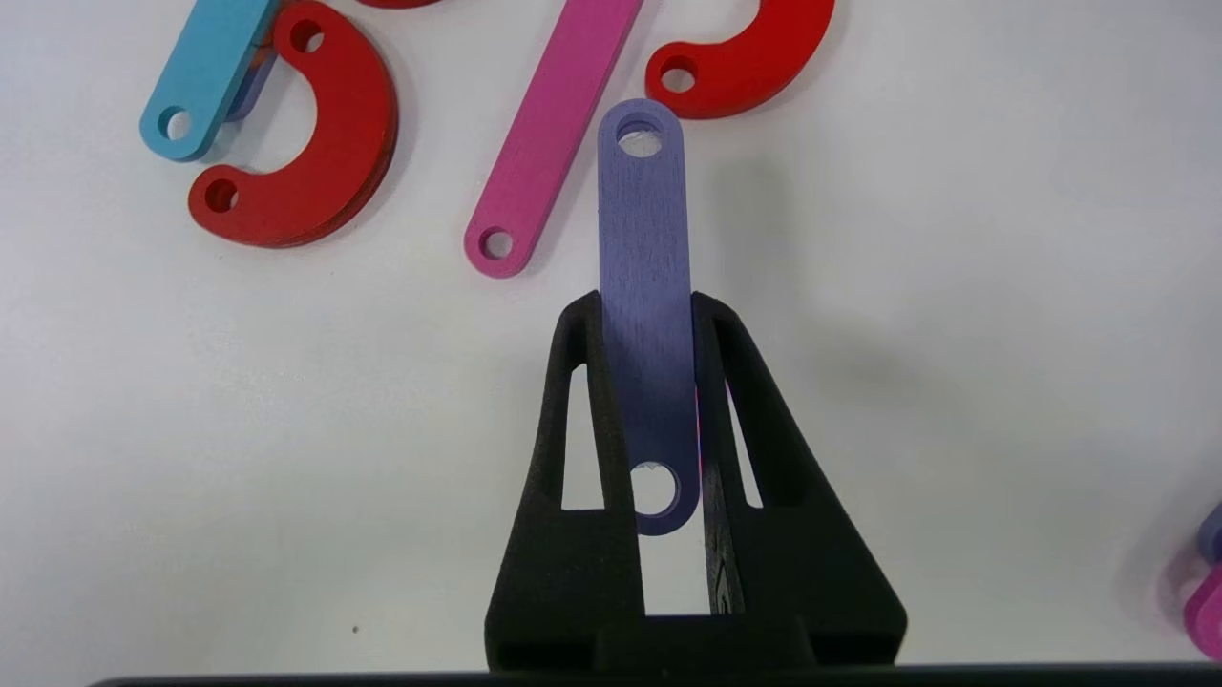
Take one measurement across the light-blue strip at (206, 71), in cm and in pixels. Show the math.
Physical span ≈ 2.2 cm
Edge pixels: (171, 55), (238, 87)
Apparent span = √((238 - 171)² + (87 - 55)²) = 74 px
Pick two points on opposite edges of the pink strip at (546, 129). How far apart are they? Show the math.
Physical span ≈ 2.0 cm
Edge pixels: (516, 116), (580, 144)
Apparent span = √((580 - 516)² + (144 - 116)²) = 70 px
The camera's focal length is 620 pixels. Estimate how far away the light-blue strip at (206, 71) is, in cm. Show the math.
Depth = focal length × physical span / apparent span = 620 × 2.2 / 74 = 18.4 cm
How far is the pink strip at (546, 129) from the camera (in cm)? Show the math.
Depth = focal length × physical span / apparent span = 620 × 2.0 / 70 = 17.7 cm
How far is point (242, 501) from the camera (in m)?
0.171
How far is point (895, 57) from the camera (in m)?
0.167
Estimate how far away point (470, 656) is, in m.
0.163
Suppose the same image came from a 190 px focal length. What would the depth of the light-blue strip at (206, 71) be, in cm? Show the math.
Depth = focal length × physical span / apparent span = 190 × 2.2 / 74 = 5.6 cm
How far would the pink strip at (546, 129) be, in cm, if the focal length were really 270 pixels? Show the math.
Depth = focal length × physical span / apparent span = 270 × 2.0 / 70 = 7.7 cm
